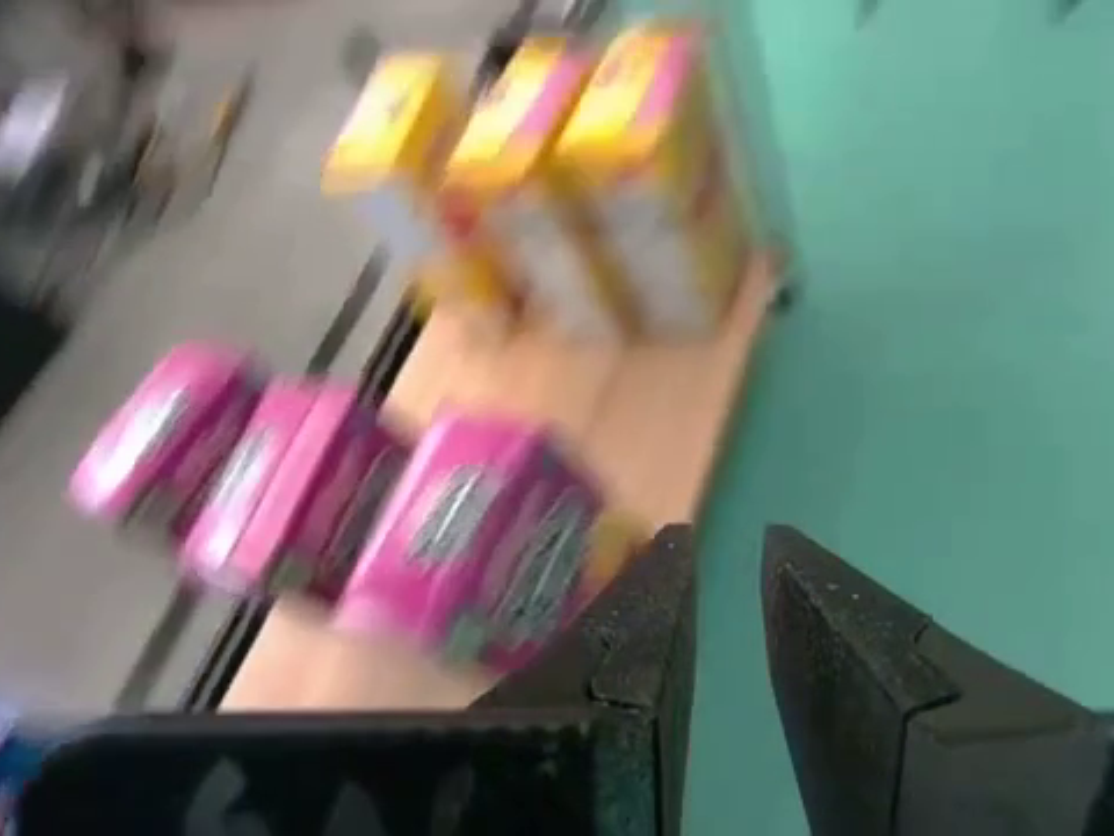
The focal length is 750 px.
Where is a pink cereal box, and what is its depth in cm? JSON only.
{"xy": [219, 565], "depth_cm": 22.7}
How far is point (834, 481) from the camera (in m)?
0.363
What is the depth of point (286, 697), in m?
0.342
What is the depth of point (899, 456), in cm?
36.1
